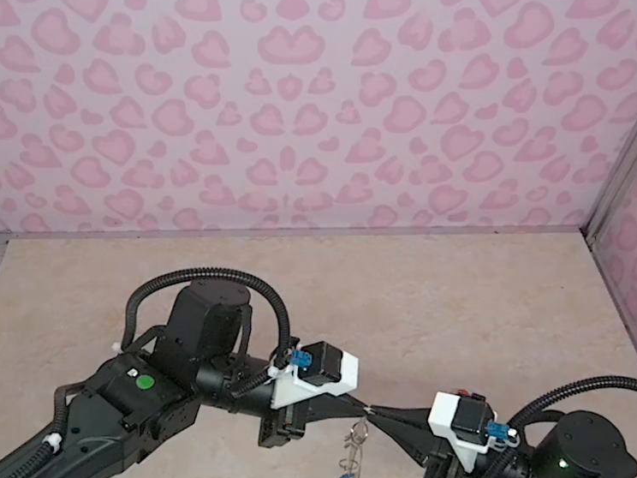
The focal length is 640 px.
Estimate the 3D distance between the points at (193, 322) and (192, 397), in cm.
6.6
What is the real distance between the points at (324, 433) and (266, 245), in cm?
58.8
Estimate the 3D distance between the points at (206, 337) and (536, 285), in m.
0.798
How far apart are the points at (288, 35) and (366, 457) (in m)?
0.642
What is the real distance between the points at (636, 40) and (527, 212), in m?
0.356
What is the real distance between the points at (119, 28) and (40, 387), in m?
0.566
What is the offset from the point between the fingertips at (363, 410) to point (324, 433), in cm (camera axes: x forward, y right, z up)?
1.9, -3.8, -2.7
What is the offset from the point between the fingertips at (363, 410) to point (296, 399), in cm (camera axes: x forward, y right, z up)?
-7.2, -7.3, 2.4
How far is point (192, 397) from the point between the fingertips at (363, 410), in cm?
19.4
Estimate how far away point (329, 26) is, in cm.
95.4
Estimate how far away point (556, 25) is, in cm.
95.3
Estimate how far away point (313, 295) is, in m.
1.134
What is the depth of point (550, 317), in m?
1.101
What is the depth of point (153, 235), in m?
1.251
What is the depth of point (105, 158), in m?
1.130
